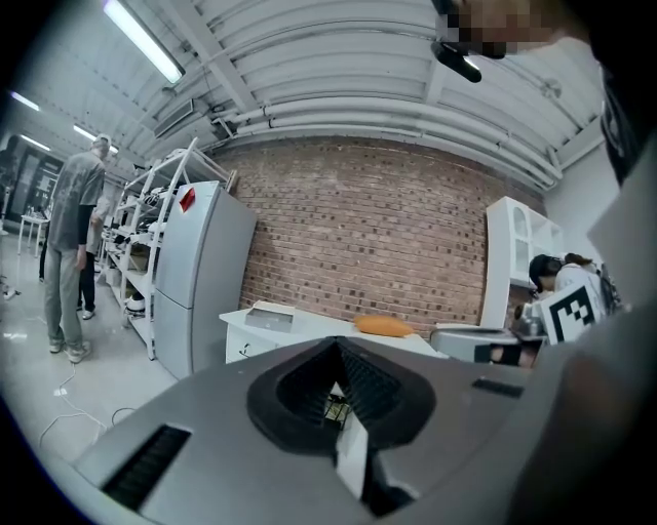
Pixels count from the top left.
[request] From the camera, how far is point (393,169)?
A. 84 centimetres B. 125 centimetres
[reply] B
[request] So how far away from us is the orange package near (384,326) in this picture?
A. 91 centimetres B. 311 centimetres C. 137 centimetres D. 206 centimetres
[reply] A
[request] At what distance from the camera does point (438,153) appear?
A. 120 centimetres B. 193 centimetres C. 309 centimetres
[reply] A
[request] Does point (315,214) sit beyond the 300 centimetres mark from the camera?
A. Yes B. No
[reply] B
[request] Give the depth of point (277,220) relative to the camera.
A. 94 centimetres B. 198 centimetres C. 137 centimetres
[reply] C
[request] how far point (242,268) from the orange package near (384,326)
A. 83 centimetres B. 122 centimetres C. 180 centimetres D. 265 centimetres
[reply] B
